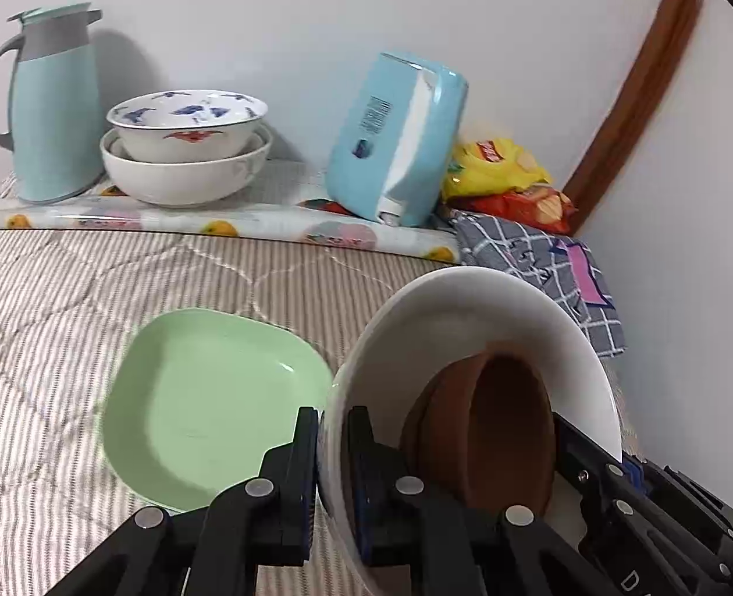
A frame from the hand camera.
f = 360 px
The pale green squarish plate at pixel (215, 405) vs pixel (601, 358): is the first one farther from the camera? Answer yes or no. No
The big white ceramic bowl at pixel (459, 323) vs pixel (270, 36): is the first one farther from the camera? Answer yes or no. No
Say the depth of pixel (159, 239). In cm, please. 31.2
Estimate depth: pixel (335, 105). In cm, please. 45.1
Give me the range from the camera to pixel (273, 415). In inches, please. 9.1
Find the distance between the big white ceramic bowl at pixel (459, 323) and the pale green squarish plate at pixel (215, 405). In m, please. 0.171
